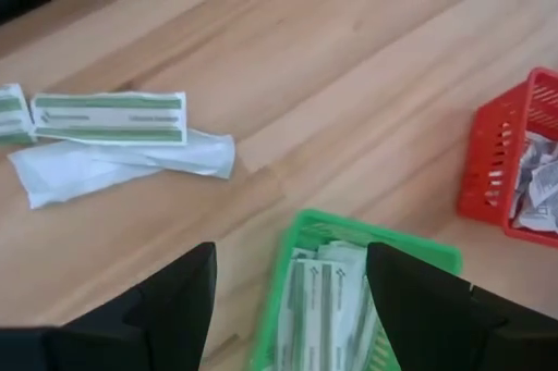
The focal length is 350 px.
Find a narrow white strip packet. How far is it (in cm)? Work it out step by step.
Location: (119, 119)
Edge pixels: (34, 119), (185, 119)
Size in pixels = 185 - 34 = 151 px
True size: about 8.6 cm
Depth = focal length * true size / size in pixels = 350 * 8.6 / 151 = 19.9 cm
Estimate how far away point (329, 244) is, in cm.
24.8
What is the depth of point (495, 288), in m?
0.29
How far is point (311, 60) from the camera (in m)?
0.24
